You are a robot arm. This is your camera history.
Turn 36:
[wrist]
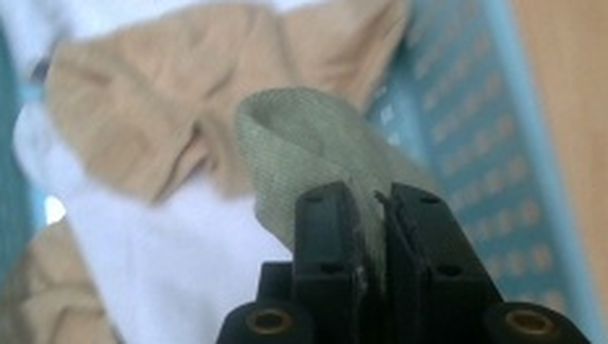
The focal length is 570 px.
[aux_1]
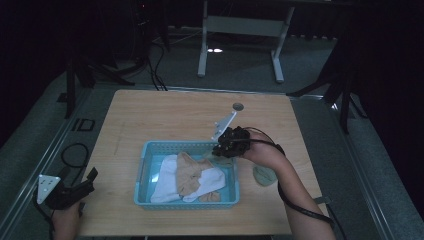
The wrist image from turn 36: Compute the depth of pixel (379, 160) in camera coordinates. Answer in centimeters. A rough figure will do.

13 centimetres.

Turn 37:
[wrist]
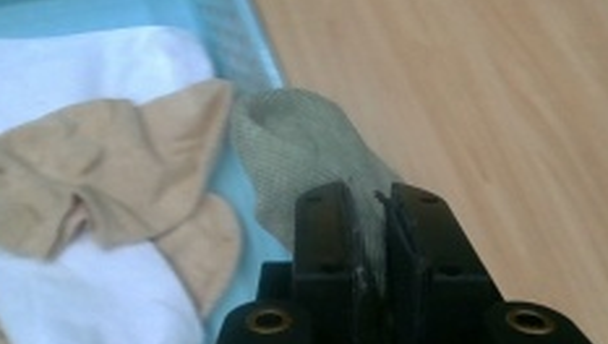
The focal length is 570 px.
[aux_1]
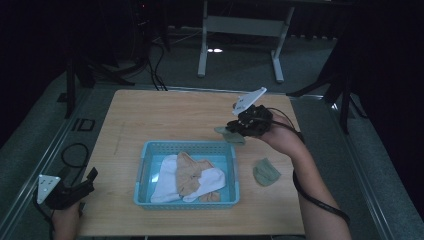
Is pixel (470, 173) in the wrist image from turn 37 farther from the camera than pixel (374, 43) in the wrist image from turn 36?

Yes.

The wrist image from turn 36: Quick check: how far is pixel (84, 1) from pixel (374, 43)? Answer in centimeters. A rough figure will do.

13 centimetres.

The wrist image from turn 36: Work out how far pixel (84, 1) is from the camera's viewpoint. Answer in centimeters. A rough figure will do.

25 centimetres.

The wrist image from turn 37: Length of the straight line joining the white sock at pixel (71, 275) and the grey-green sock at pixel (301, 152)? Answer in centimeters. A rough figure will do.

21 centimetres.

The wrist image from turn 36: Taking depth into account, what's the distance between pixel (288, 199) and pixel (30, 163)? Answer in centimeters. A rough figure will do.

16 centimetres.

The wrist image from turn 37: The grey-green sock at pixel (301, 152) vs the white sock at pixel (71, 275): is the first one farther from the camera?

No.

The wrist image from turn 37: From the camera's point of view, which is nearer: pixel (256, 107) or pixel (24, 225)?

Pixel (256, 107).

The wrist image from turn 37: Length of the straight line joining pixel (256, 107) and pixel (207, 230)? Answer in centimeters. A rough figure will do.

19 centimetres.

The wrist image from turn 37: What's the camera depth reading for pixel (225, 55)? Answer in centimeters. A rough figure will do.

33 centimetres.

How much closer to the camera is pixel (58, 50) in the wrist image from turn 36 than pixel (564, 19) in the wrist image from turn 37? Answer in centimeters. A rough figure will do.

21 centimetres.

